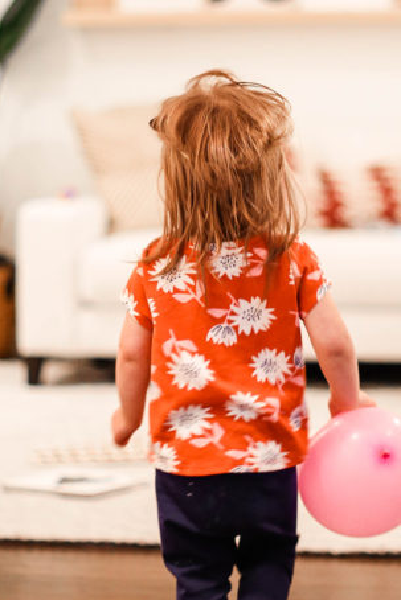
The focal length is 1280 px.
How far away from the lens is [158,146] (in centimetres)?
432

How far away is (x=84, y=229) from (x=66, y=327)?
306 mm

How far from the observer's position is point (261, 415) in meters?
1.56

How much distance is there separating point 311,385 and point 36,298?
0.92 meters

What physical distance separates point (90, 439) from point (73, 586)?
1.10 meters

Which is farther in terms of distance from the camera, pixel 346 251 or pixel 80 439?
pixel 346 251

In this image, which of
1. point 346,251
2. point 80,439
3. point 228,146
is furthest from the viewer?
point 346,251

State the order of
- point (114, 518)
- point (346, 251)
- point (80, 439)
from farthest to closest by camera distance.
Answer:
1. point (346, 251)
2. point (80, 439)
3. point (114, 518)

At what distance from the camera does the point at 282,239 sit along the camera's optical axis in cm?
152

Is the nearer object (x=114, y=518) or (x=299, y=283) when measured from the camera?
(x=299, y=283)

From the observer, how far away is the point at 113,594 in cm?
206

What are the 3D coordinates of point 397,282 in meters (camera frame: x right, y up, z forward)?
(0.58, 0.05, 3.75)

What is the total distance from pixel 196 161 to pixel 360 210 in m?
2.64

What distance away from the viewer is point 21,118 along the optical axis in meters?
4.86

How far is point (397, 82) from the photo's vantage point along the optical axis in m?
4.64

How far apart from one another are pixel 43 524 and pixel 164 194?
1057mm

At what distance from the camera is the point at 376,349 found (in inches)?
150

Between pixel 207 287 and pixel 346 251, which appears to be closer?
pixel 207 287

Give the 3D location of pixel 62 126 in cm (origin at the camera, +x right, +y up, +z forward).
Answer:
(-52, 66, 484)

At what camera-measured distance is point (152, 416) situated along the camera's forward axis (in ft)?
5.19

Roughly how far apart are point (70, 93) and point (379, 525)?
11.2 ft

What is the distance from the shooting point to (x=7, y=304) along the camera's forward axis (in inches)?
179

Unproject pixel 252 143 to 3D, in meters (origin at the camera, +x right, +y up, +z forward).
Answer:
(0.06, 0.19, 1.51)
